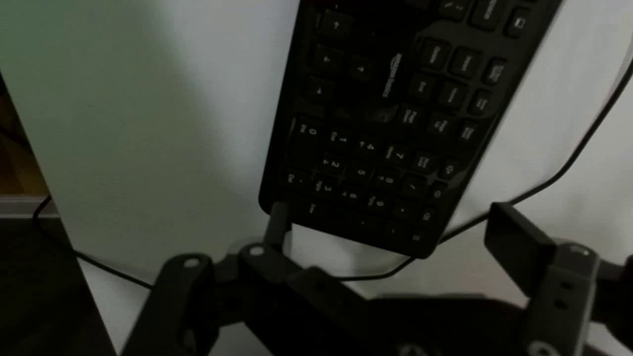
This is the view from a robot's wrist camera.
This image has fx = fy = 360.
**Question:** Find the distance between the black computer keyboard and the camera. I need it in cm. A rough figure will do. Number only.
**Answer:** 23

